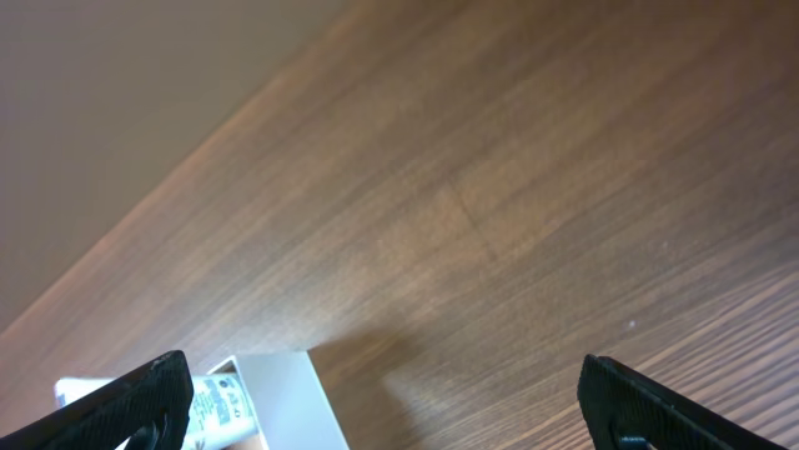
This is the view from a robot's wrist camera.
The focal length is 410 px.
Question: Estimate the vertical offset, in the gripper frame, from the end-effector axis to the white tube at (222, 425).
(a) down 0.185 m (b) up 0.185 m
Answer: a

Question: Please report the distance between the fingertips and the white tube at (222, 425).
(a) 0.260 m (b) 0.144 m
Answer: a

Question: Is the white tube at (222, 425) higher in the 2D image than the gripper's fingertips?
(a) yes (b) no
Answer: b

